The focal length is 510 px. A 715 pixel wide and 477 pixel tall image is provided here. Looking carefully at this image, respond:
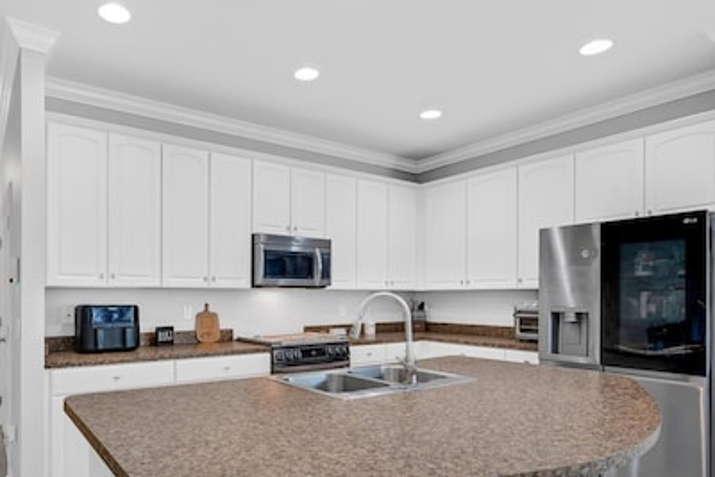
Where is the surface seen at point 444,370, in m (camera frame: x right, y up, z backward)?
(0.38, -0.62, -2.40)

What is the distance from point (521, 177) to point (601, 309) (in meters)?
1.44

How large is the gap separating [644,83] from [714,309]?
156cm

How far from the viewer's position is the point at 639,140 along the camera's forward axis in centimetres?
384

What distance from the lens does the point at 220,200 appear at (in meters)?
3.84

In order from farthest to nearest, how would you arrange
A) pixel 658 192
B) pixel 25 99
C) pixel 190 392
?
pixel 658 192
pixel 25 99
pixel 190 392

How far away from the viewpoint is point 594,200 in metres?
4.05

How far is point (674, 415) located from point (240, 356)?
2.62 meters

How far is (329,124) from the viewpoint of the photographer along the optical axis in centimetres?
431

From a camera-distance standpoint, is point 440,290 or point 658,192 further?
point 440,290

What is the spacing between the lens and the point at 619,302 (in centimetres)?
340

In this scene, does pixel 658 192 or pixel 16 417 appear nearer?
pixel 16 417

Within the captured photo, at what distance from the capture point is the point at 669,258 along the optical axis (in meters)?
3.21

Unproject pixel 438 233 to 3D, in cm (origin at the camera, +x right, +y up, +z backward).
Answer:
(75, 3, -516)

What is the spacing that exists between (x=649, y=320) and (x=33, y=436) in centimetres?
358

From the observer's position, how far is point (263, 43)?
2.92m

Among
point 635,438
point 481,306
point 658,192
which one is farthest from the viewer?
point 481,306

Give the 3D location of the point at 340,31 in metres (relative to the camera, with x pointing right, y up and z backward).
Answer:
(-0.12, 1.09, -2.84)

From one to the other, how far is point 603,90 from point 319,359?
8.96 ft

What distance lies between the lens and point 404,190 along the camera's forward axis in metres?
5.23

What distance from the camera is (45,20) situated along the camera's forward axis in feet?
8.20

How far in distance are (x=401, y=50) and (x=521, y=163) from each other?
1844mm

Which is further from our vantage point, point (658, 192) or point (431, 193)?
point (431, 193)
